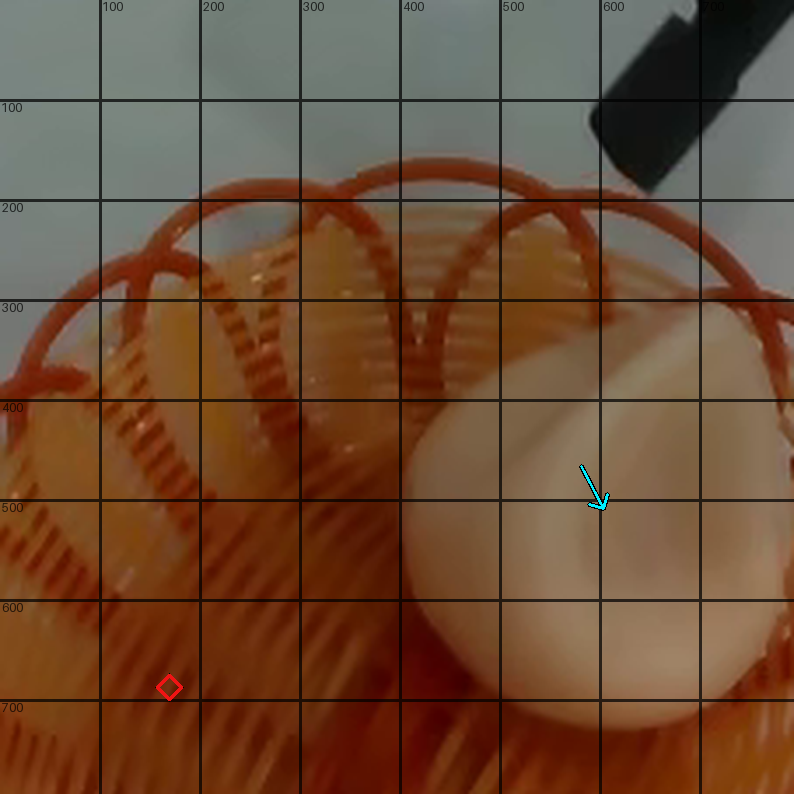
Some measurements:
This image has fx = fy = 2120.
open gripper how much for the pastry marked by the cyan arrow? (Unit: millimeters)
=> approximately 54mm
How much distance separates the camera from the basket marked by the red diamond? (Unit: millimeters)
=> approximately 300mm
